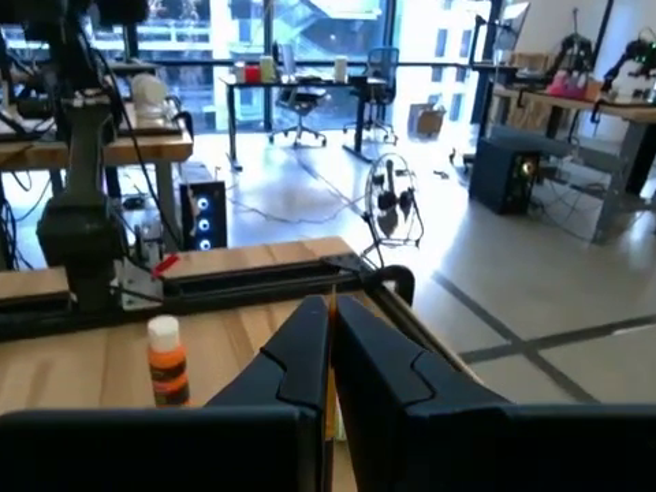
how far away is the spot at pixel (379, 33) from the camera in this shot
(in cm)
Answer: 458.5 cm.
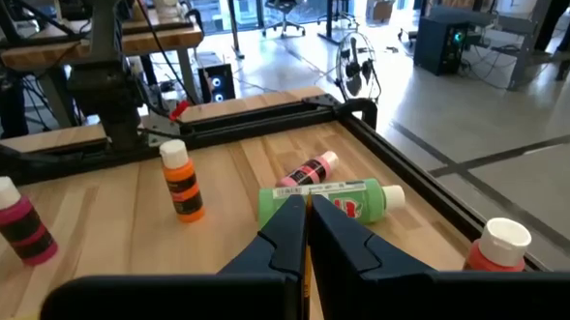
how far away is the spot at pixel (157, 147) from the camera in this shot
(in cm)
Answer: 49.9 cm.
